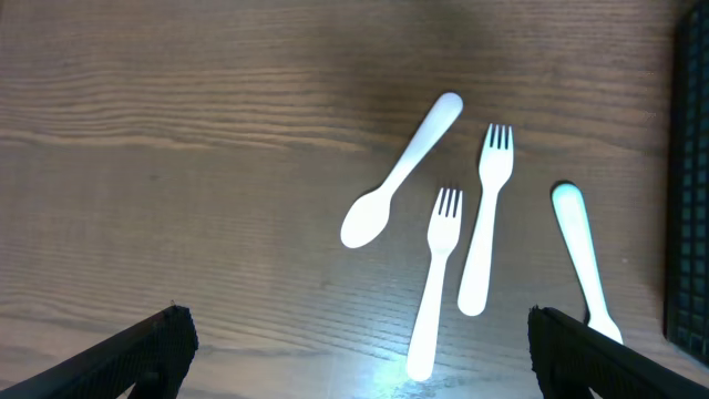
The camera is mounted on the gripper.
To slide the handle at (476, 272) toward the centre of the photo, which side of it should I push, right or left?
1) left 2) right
2

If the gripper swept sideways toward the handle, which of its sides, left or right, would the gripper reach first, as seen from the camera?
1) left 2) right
1

